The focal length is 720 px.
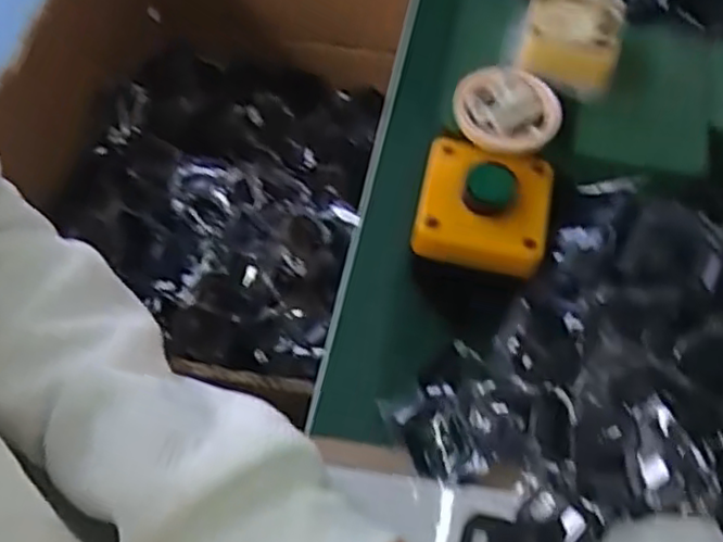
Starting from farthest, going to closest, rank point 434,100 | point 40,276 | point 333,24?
point 333,24 → point 434,100 → point 40,276

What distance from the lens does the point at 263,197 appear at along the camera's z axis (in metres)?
0.61

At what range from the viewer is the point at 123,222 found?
59.7 centimetres

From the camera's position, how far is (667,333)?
12.86 inches

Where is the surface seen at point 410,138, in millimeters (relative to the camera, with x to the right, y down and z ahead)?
(33, -86, 479)

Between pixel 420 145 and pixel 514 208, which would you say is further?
pixel 420 145

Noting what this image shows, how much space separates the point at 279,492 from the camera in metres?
0.28

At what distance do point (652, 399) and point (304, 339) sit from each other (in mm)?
294

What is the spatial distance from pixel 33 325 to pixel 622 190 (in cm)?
30.9

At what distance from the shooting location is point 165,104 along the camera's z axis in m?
0.70

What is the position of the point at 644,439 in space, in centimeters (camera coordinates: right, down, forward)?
(13.5, 8.0, 32.9)

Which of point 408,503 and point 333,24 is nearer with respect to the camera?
point 408,503

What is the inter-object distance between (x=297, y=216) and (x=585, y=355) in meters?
0.33

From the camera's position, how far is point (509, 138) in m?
0.38

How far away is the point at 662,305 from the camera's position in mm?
325

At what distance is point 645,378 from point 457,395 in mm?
95

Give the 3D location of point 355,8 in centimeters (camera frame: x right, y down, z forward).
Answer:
(-0.4, -25.1, 71.8)

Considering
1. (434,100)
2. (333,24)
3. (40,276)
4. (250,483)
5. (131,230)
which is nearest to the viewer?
(250,483)

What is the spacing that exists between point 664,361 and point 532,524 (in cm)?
9.9

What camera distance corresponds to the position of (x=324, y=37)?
76.4 centimetres

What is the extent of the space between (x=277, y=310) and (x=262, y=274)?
0.03 m

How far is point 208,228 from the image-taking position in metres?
0.60

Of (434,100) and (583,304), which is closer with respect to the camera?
(583,304)
